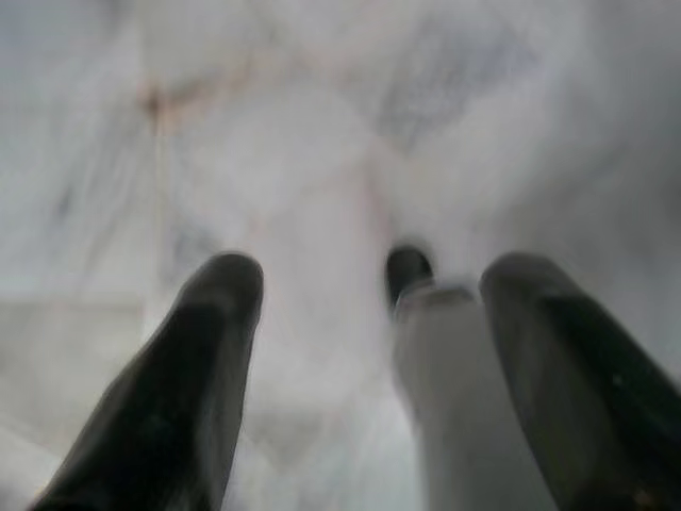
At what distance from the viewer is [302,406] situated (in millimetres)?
632

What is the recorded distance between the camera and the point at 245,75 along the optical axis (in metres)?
0.612

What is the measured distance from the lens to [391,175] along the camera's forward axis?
0.601 metres

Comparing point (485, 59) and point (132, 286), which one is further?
point (132, 286)

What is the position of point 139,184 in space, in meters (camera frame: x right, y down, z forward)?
(-0.305, -0.107, 0.638)

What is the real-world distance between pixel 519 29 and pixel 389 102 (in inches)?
7.82

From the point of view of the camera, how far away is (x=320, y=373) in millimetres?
626

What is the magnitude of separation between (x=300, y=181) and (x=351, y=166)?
0.255ft

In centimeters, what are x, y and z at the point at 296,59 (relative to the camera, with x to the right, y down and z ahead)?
(-6.6, -28.0, 60.6)

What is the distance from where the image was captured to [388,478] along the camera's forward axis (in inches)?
24.49

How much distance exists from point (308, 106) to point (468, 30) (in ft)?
0.798

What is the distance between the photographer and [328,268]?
614mm

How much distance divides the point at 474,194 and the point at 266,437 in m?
0.468

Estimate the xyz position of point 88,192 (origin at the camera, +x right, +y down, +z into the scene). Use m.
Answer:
(-0.395, -0.099, 0.657)

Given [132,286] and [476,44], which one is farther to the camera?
[132,286]

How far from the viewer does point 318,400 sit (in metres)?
0.628

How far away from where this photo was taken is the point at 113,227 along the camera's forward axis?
0.646 metres

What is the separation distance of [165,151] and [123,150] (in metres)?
0.070

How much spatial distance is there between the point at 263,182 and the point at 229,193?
54 mm

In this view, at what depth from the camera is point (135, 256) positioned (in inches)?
25.28
